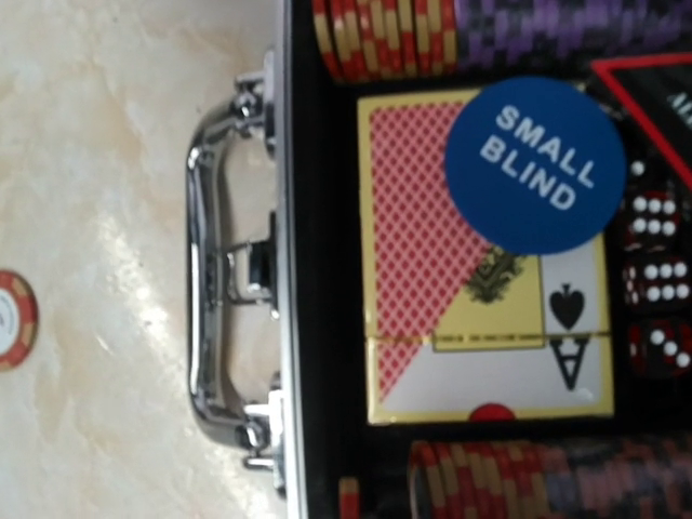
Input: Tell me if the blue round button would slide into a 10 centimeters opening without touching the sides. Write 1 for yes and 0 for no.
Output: 1
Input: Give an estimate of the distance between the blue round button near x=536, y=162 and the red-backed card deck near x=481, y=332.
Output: 4.6 centimeters
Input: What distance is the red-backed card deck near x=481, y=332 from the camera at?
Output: 13.9 centimeters
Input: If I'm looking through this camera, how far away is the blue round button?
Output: 13.8 centimeters
